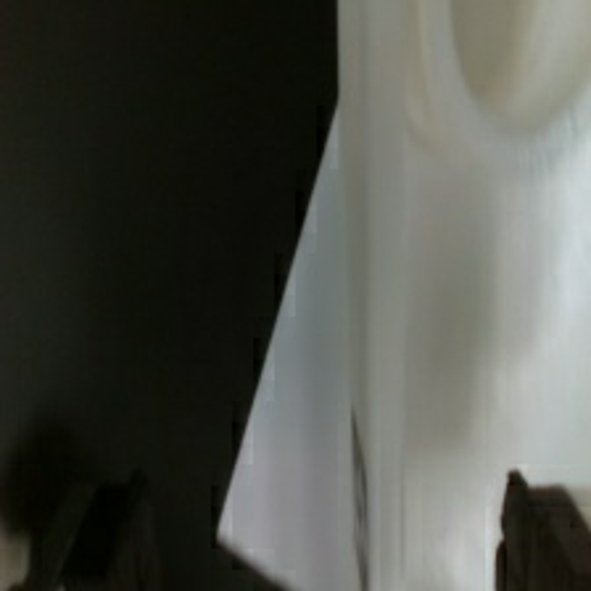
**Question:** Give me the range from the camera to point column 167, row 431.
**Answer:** Around 0.107 meters

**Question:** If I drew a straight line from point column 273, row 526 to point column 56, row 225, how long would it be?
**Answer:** Around 0.068 meters

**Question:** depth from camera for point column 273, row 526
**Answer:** Around 0.112 meters

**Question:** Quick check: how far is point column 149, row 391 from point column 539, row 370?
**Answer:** Around 0.100 meters

